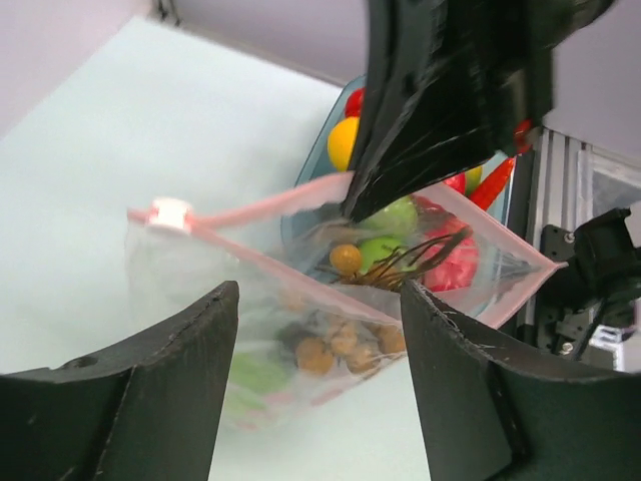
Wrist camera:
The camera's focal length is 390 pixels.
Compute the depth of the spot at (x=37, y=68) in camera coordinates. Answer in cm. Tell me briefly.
The camera is 54.7 centimeters from the spot at (x=37, y=68).

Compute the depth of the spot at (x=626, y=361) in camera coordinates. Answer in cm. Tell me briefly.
The camera is 49.1 centimeters from the spot at (x=626, y=361).

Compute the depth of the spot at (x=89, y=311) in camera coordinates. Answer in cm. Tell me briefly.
The camera is 41.5 centimeters from the spot at (x=89, y=311).

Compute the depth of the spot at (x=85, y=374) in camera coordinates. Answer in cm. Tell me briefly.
The camera is 6.0 centimeters from the spot at (x=85, y=374).

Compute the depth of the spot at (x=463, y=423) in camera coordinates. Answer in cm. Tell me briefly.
The camera is 8.6 centimeters from the spot at (x=463, y=423).

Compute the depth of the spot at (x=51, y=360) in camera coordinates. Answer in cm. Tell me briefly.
The camera is 38.6 centimeters from the spot at (x=51, y=360).

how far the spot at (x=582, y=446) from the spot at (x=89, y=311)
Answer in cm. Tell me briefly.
Around 46.4 centimeters, point to point.

